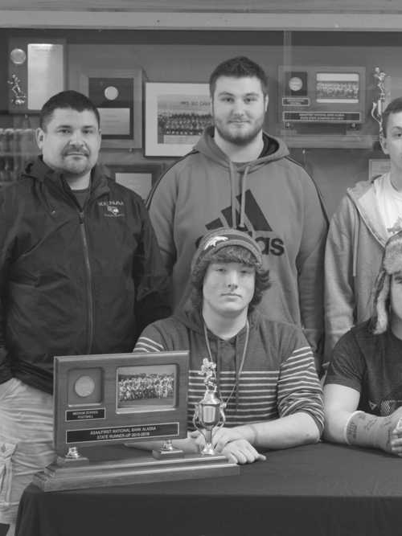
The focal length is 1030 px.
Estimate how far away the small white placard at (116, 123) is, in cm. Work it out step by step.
Opposite edges: (100, 121), (131, 121)
Actual size ≈ 14.3 cm
Size in the image = 131 - 100 = 31 px
Distance = focal length · actual size / size in the image = 1030 · 14.3 / 31 = 475.1 cm
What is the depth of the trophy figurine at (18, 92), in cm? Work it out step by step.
Opposite edges: (15, 74), (17, 107)
Actual size ≈ 15.2 cm
Size in the image = √((17 - 15)² + (107 - 74)²) = 33 px
Distance = focal length · actual size / size in the image = 1030 · 15.2 / 33 = 474.4 cm
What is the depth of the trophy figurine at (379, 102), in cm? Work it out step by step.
Opposite edges: (383, 71), (379, 137)
Actual size ≈ 31.1 cm
Size in the image = √((383 - 379)² + (137 - 71)²) = 66 px
Distance = focal length · actual size / size in the image = 1030 · 31.1 / 66 = 485.3 cm
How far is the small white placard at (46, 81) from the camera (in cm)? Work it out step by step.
Opposite edges: (39, 43), (39, 109)
Actual size ≈ 30.7 cm
Size in the image = 109 - 43 = 66 px
Distance = focal length · actual size / size in the image = 1030 · 30.7 / 66 = 479.1 cm
